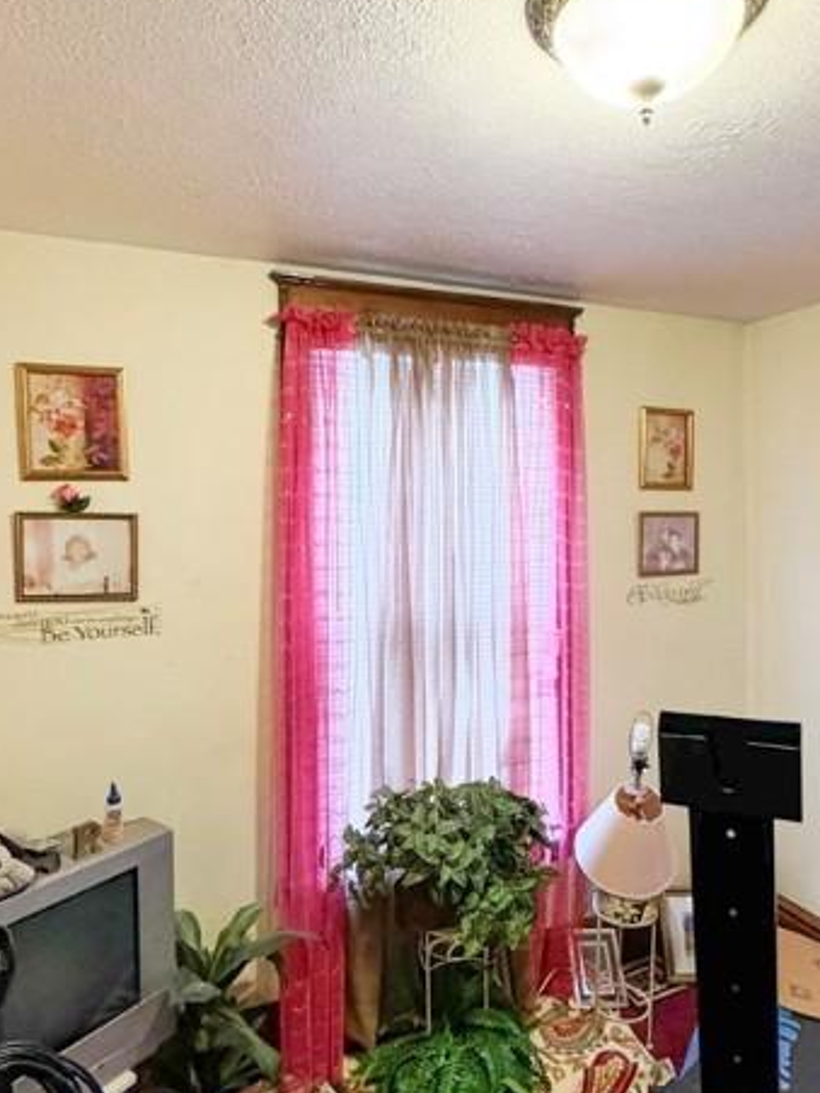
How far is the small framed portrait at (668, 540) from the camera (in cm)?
293.2
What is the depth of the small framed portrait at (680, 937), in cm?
273.6
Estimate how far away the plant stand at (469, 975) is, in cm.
230.7
